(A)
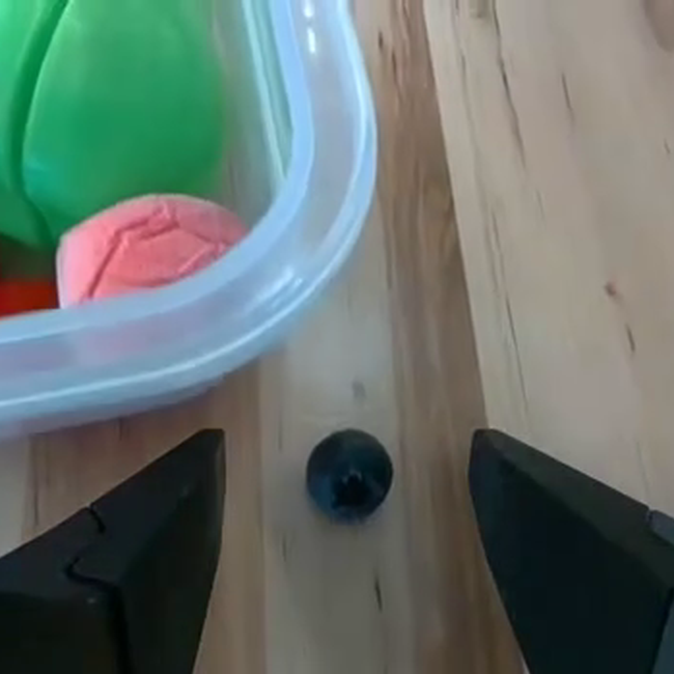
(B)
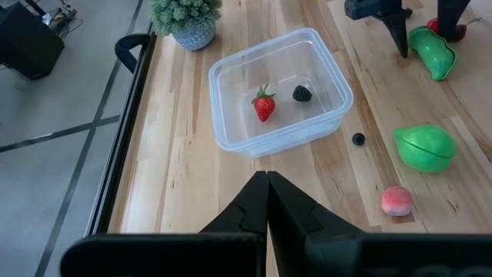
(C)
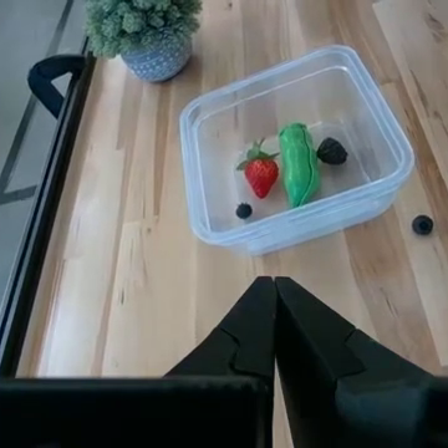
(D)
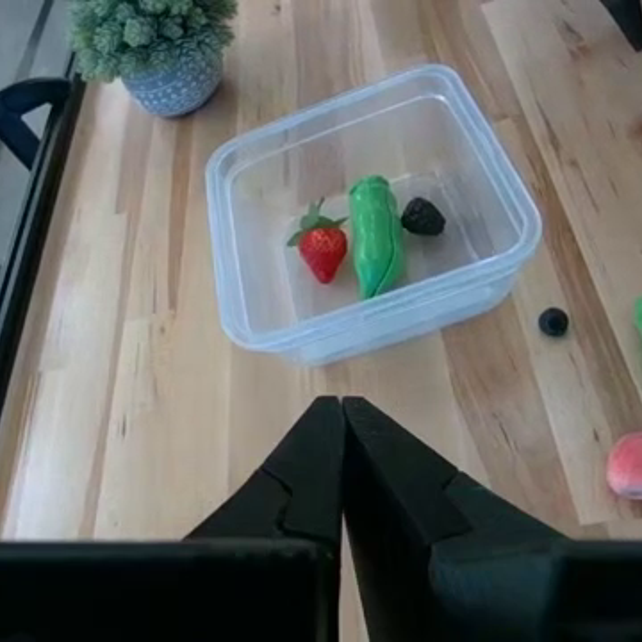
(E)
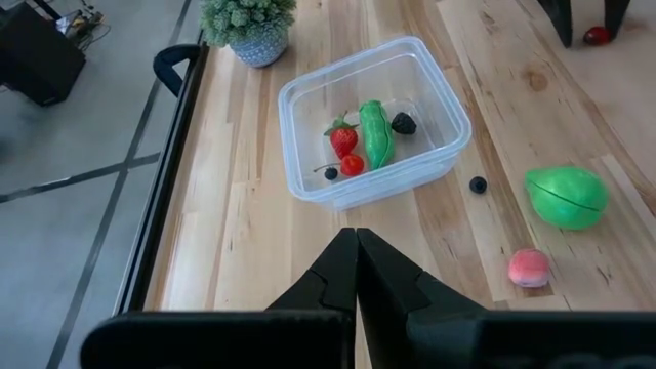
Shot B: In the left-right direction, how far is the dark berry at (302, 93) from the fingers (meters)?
Right 0.068 m.
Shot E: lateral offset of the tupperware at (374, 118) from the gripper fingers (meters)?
Right 0.037 m.
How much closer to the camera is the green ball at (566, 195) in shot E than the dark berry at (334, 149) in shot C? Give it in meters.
0.118 m.
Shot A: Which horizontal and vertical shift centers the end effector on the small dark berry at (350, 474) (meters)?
Left 0.002 m and down 0.002 m.
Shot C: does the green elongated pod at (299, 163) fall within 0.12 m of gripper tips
No.
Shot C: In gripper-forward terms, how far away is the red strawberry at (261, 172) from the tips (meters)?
0.264 m.
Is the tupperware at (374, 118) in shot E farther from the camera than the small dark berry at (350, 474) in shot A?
Yes.
